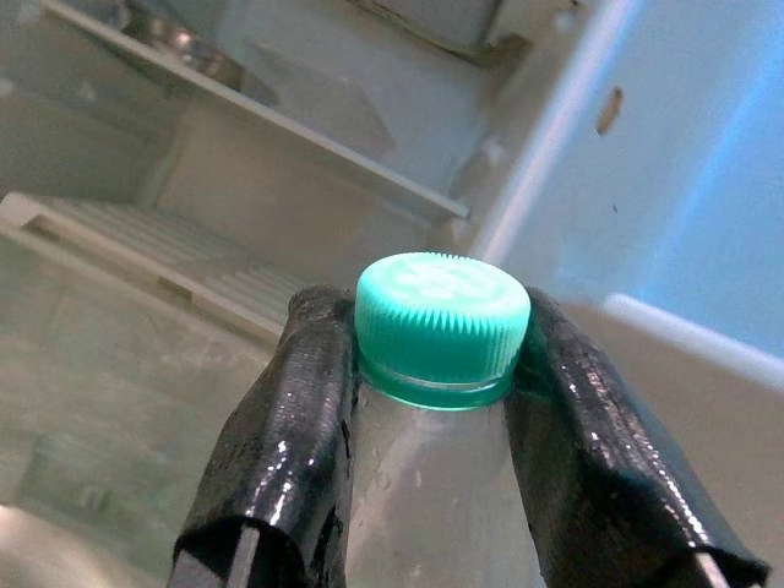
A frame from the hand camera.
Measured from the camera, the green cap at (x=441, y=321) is 7.2 cm away.
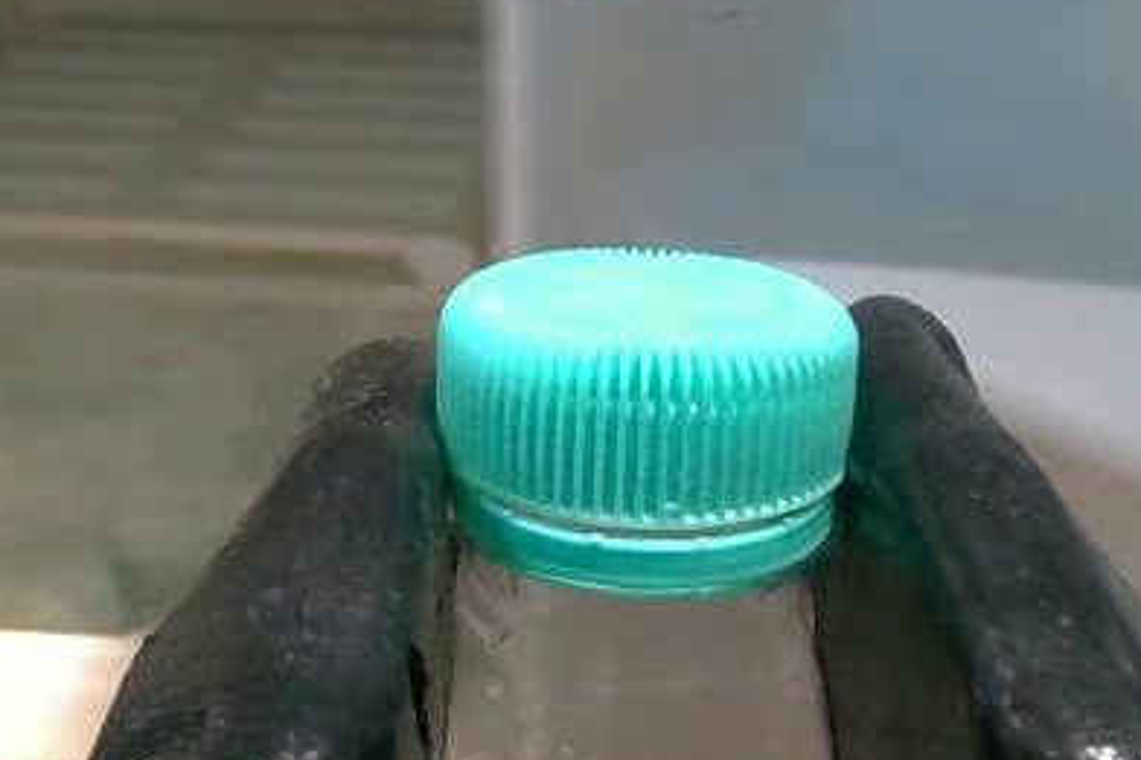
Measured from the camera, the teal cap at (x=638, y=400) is 7.2 cm away.
